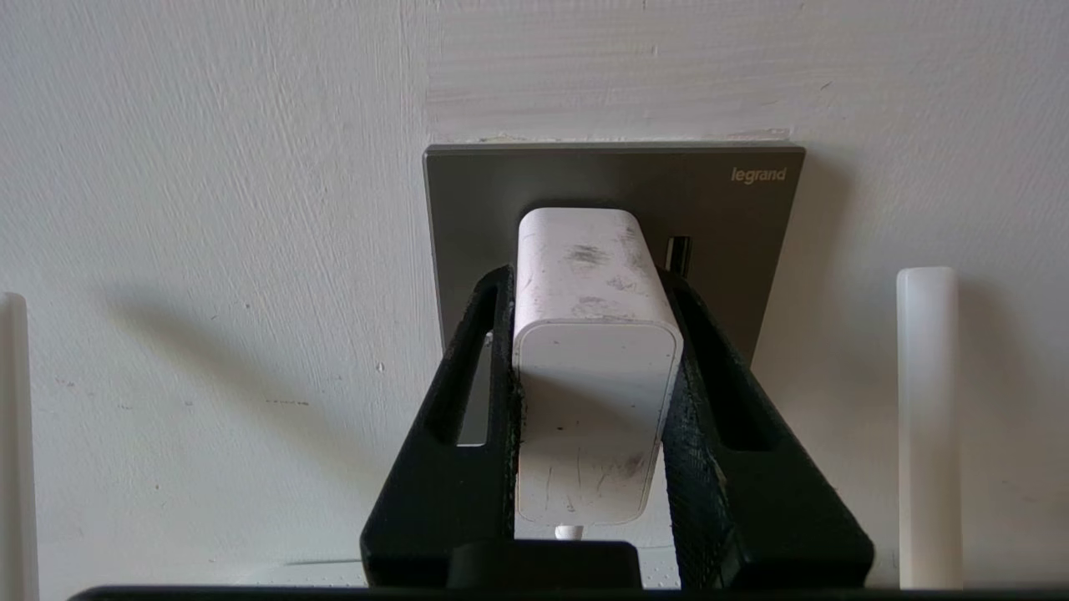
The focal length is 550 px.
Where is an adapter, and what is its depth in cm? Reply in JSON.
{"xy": [594, 333], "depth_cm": 9.4}
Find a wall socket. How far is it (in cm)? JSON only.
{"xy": [614, 179], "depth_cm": 12.9}
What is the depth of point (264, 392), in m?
0.164
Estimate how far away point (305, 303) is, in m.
0.150
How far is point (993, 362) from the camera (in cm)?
17.1
